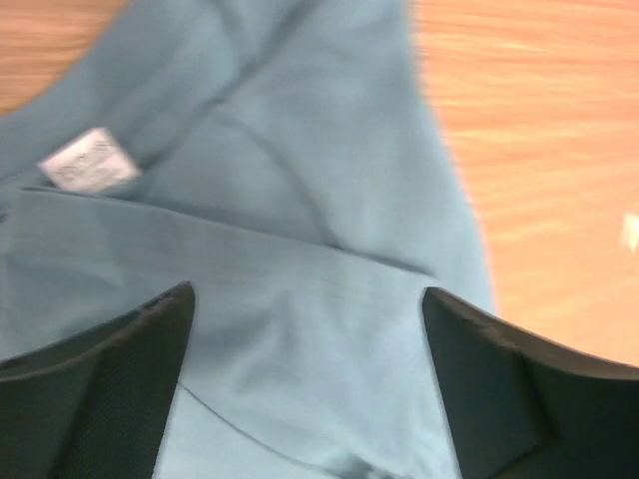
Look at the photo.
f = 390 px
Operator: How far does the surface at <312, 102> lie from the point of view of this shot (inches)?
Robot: 6.9 inches
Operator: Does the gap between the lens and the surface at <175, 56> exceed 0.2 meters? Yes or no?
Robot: no
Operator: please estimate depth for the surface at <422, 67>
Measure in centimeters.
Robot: 19.6 centimeters
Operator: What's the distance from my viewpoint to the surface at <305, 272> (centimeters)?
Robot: 19.2 centimeters
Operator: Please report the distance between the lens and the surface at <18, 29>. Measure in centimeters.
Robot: 12.8 centimeters
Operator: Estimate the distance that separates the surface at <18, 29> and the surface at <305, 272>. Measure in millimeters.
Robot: 141 millimeters
